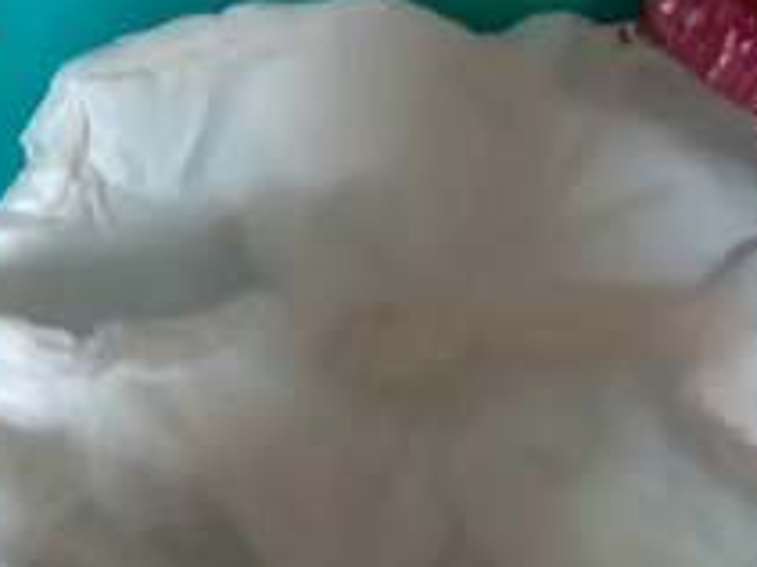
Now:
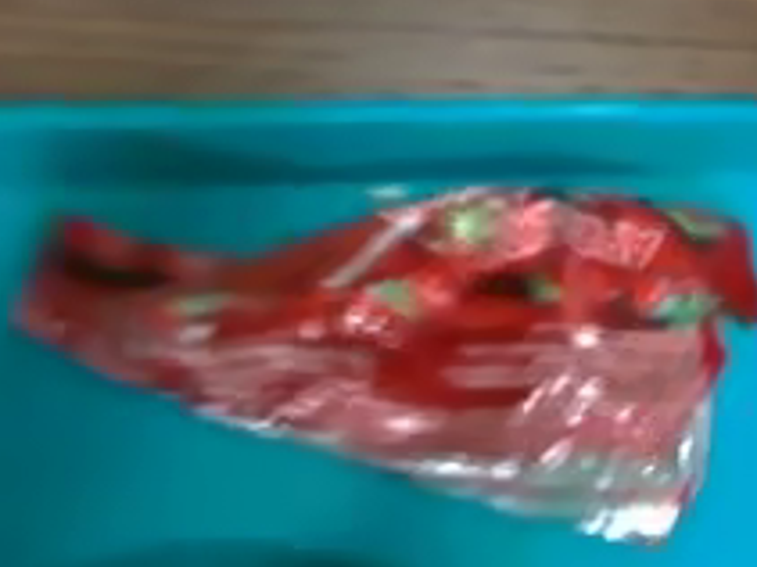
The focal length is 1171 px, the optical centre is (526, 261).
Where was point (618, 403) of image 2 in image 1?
out of view
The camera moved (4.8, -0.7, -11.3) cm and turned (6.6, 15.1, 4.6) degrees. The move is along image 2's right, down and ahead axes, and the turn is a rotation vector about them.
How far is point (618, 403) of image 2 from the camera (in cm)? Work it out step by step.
Match in image 1: out of view, so can't triangulate
Depth ≈ 20.6 cm
